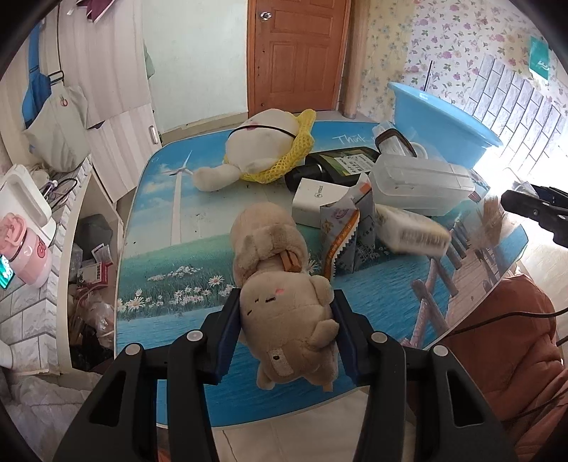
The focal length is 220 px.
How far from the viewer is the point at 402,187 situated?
0.14 metres

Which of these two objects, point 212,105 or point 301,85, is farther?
point 301,85

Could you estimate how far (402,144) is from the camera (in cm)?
20.0

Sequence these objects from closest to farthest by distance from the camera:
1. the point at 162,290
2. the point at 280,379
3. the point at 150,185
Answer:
the point at 280,379 < the point at 162,290 < the point at 150,185

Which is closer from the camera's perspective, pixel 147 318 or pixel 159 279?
pixel 147 318

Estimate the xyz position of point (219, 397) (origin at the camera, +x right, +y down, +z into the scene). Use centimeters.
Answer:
(-3.8, 9.3, 9.9)

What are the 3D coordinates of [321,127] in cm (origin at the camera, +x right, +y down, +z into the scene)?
(5.9, -18.2, 32.4)

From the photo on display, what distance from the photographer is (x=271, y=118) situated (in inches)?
7.15

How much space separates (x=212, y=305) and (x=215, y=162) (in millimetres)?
177

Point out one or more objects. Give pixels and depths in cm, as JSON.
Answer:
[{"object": "dark bottle", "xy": [337, 163], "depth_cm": 20.7}, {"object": "picture-printed table", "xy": [170, 227], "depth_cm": 17.8}, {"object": "white box", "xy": [319, 199], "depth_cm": 16.7}, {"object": "beige plush toy", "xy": [284, 320], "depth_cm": 8.8}]

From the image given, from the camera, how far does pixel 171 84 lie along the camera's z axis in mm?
1028

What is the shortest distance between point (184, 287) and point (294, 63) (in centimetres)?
181.3

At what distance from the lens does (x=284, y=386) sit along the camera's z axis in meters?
0.11

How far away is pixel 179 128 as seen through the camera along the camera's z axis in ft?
4.22

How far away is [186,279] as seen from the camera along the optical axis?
0.15 meters

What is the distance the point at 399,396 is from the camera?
0.147 feet

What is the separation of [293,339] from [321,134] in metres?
0.30

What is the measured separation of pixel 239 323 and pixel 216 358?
0.03m
